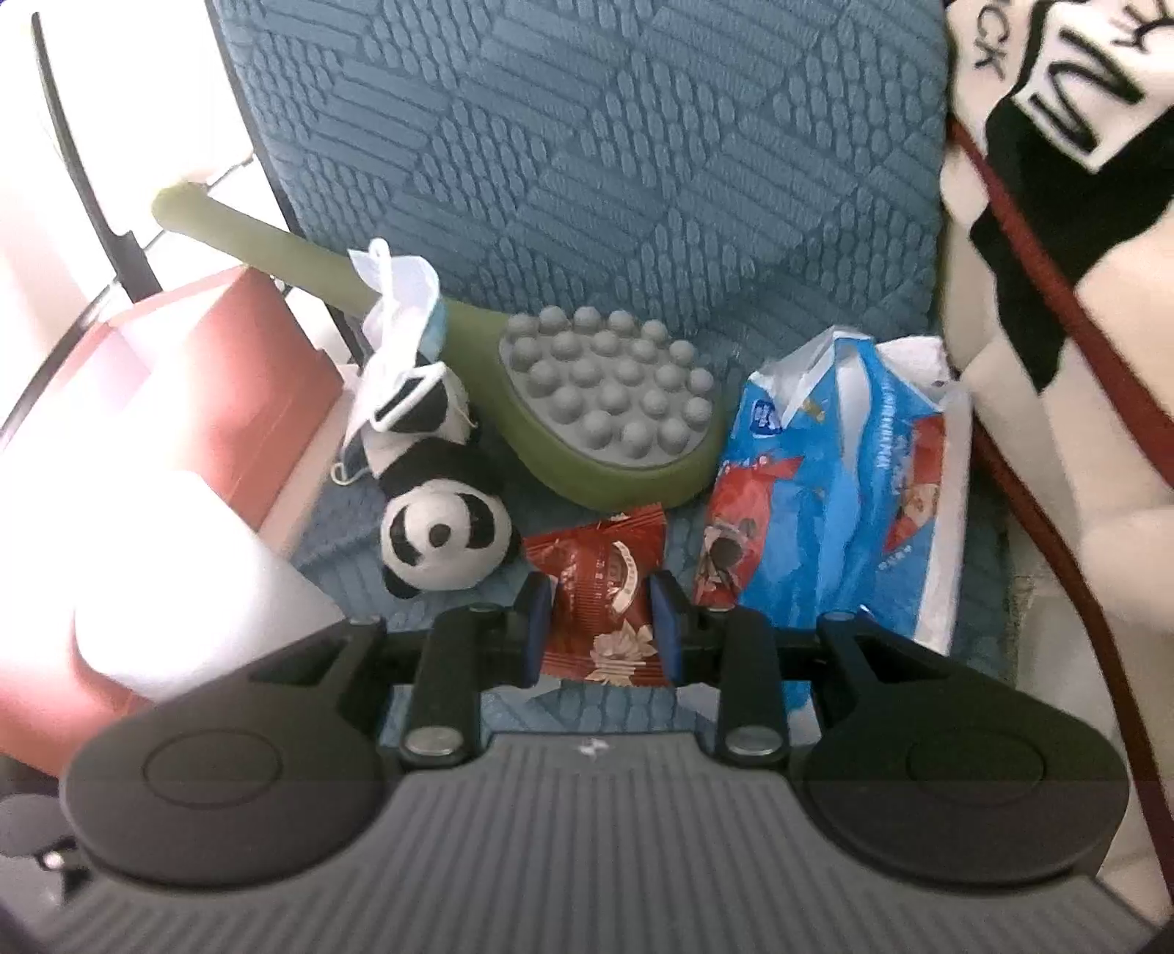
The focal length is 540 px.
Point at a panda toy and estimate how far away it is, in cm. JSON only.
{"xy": [446, 528], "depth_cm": 20.3}
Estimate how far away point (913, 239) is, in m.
0.216
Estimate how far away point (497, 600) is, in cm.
23.0
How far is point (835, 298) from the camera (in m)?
0.254
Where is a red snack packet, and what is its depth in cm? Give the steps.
Location: (601, 564)
Edge pixels: (595, 524), (596, 681)
Apparent size = √((596 - 595)² + (681 - 524)²) = 157 px
Physical size ≈ 4.4 cm
Distance = focal length × physical size / apparent size = 540 × 4.4 / 157 = 15.1 cm
